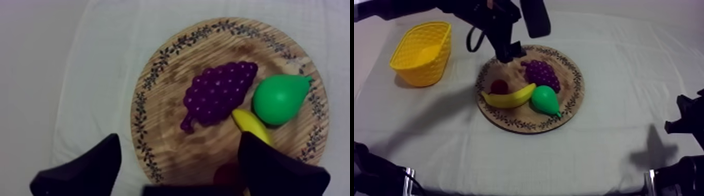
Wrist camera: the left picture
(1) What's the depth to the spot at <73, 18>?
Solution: The range from the camera to the spot at <73, 18> is 17.9 inches.
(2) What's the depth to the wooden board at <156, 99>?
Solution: The range from the camera to the wooden board at <156, 99> is 13.7 inches.
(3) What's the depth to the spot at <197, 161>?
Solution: The range from the camera to the spot at <197, 161> is 12.3 inches.
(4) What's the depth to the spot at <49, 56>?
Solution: The range from the camera to the spot at <49, 56> is 16.7 inches.
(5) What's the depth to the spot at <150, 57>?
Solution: The range from the camera to the spot at <150, 57> is 14.0 inches.
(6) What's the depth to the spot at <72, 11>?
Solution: The range from the camera to the spot at <72, 11> is 17.5 inches.
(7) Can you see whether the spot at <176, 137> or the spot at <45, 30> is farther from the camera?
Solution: Out of the spot at <176, 137> and the spot at <45, 30>, the one further from the camera is the spot at <45, 30>.
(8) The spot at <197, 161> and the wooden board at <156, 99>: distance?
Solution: The spot at <197, 161> and the wooden board at <156, 99> sit about 5.0 inches from each other.
